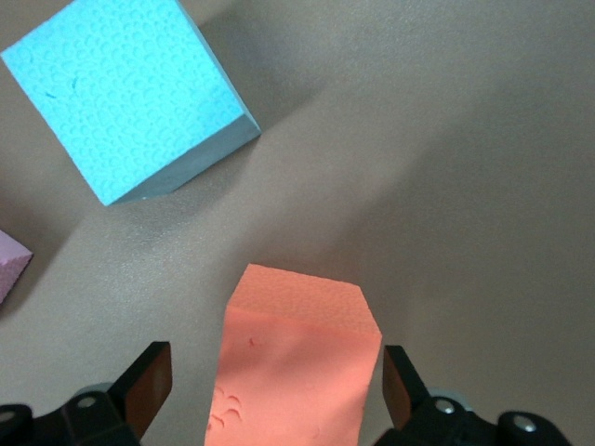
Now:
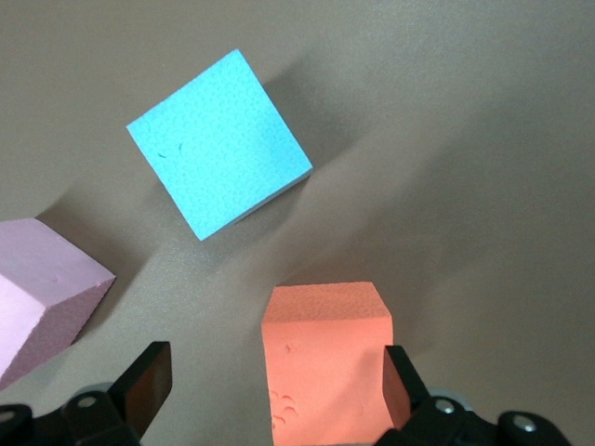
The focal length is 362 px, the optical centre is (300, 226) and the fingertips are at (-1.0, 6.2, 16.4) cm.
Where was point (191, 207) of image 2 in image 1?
[91, 163]
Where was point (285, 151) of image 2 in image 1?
[209, 92]
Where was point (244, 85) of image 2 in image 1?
[155, 2]
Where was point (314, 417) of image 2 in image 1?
[260, 428]
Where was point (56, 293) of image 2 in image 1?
out of view
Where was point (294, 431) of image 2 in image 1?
[232, 438]
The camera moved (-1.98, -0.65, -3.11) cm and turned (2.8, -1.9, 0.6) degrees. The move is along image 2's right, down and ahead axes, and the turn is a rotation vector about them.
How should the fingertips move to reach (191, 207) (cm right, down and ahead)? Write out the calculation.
Same point in image 1: (91, 163)
Lens distortion: small
With the camera's turn undone = (91, 163) rotated by (-2.8, 1.9, -0.6) degrees = (108, 184)
Disparity in x = 108 − 191 = -83 px
Pixels from centre = 108 − 300 = -192 px
Depth = (focal length × move right − pixels from centre × move ahead) / disparity = (362 × (-1.98) − (-192) × (-3.11)) / (-83) = (-716.76 − 597.12) / (-83) = -1313.88 / (-83) = 15.8 cm
Right of the camera = (x − centre x) × depth / focal length = (191 − 300) × 15.8 / 362 = -4.8 cm
Down from the camera = (y − centre y) × depth / focal length = (207 − 226) × 15.8 / 362 = -0.8 cm
From the fingertips = (right, down, depth) − fingertips = (-4.8, -0.8, 15.8) − (-1.0, 6.2, 16.4) = (-3.8, -7.0, -0.6) cm
Is that point where the fingertips would close? no
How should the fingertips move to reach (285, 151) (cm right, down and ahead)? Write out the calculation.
Same point in image 1: (209, 92)
Lens distortion: small
With the camera's turn undone = (209, 92) rotated by (-2.8, 1.9, -0.6) degrees = (222, 114)
Disparity in x = 222 − 285 = -63 px
Pixels from centre = 222 − 300 = -78 px
Depth = (focal length × move right − pixels from centre × move ahead) / disparity = (362 × (-1.98) − (-78) × (-3.11)) / (-63) = (-716.76 − 242.58) / (-63) = -959.34 / (-63) = 15.2 cm
Right of the camera = (x − centre x) × depth / focal length = (285 − 300) × 15.2 / 362 = -0.6 cm
Down from the camera = (y − centre y) × depth / focal length = (151 − 226) × 15.2 / 362 = -3.1 cm
From the fingertips = (right, down, depth) − fingertips = (-0.6, -3.1, 15.2) − (-1.0, 6.2, 16.4) = (0.4, -9.3, -1.2) cm
Is that point where the fingertips would close? no
